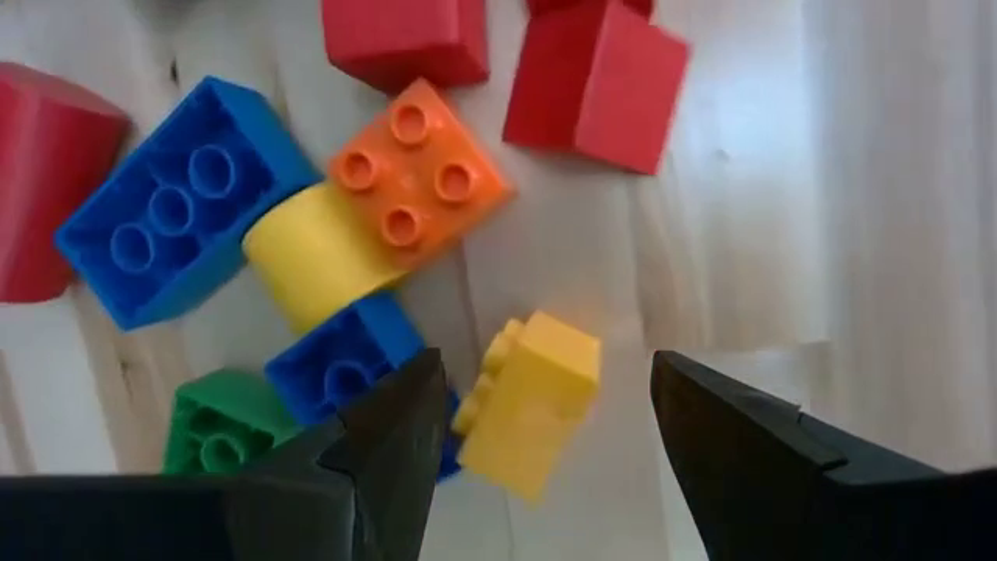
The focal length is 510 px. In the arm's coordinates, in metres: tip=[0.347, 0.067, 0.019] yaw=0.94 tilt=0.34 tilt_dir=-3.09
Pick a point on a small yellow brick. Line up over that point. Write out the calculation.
Small yellow brick: pixel (530, 401)
Where the gripper would land: (553, 369)
Gap right in the image ~ -0.004 m
Gap up in the image ~ -0.007 m
Image right, in the arm's axes = (cos(yaw), sin(yaw)) = (cos(0.94), sin(0.94)) = (0.590, 0.808)
Image up, in the arm's axes = (-sin(yaw), cos(yaw)) = (-0.808, 0.590)
Move = gap right * image right + gap up * image up = -0.004 * (0.590, 0.808) + (-0.007) * (-0.808, 0.590) = (0.003, -0.007) m
New position = tip + move = (0.347, 0.067) + (0.003, -0.007) = (0.350, 0.060) m
Length of the move = sqrt(0.003**2 + (-0.007)**2) = 0.008 m
Lined up already (within 0.02 m)? 0.008 < 0.02, so yes
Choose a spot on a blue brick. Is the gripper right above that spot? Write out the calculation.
Blue brick: pixel (351, 362)
Where the gripper would land: (553, 369)
Gap right in the image ~ -0.048 m
Gap up in the image ~ -0.002 m
Image right, in the arm's axes = (cos(yaw), sin(yaw)) = (cos(0.94), sin(0.94)) = (0.590, 0.808)
Image up, in the arm's axes = (-sin(yaw), cos(yaw)) = (-0.808, 0.590)
Move = gap right * image right + gap up * image up = -0.048 * (0.590, 0.808) + (-0.002) * (-0.808, 0.590) = (-0.027, -0.040) m
New position = tip + move = (0.347, 0.067) + (-0.027, -0.040) = (0.320, 0.027) m
Length of the move = sqrt((-0.027)**2 + (-0.040)**2) = 0.048 m
Lined up (within 0.02 m)? 0.048 >= 0.02, so no
